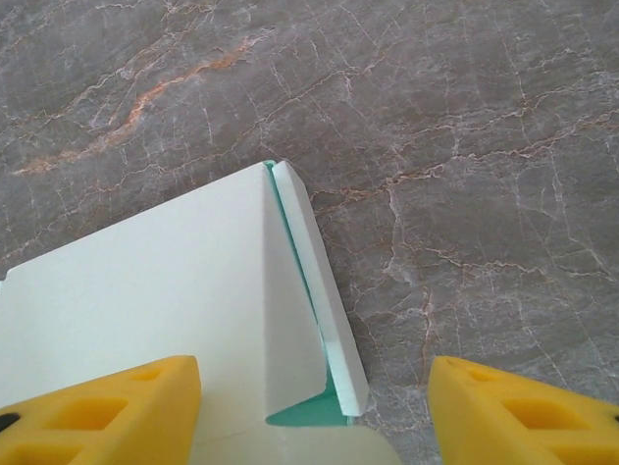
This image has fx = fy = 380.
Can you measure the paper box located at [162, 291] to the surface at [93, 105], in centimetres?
The straight-line distance between the paper box located at [162, 291] and the surface at [93, 105] is 15.7 centimetres.

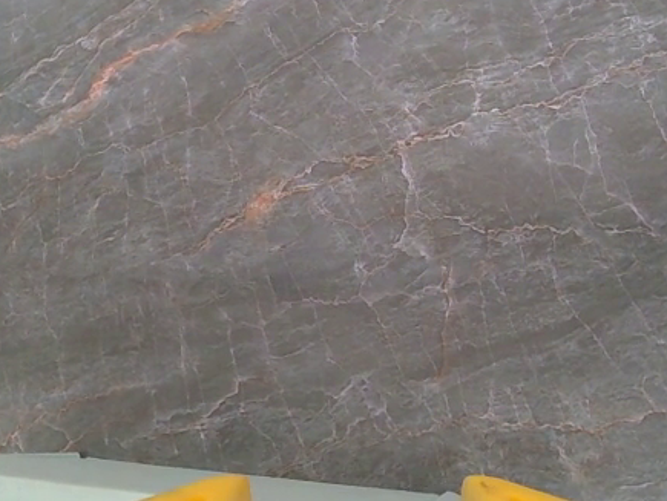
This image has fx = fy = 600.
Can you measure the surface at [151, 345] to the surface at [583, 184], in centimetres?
The straight-line distance between the surface at [151, 345] and the surface at [583, 184] is 18.0 centimetres.

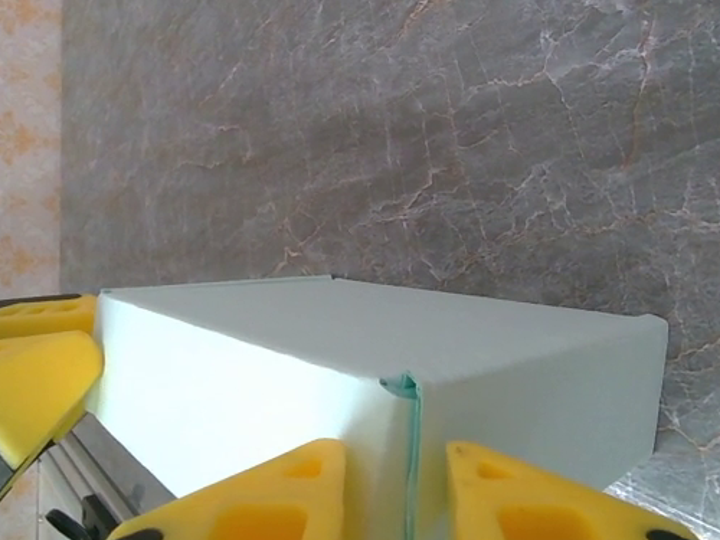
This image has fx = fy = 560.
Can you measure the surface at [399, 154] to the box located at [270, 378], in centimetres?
The straight-line distance between the surface at [399, 154] and the box located at [270, 378] is 14.0 centimetres.

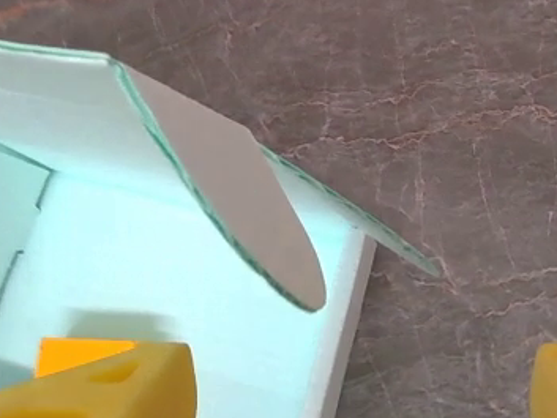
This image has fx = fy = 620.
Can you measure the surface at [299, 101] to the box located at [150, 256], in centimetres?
The straight-line distance between the surface at [299, 101] and the box located at [150, 256] is 8.7 centimetres.

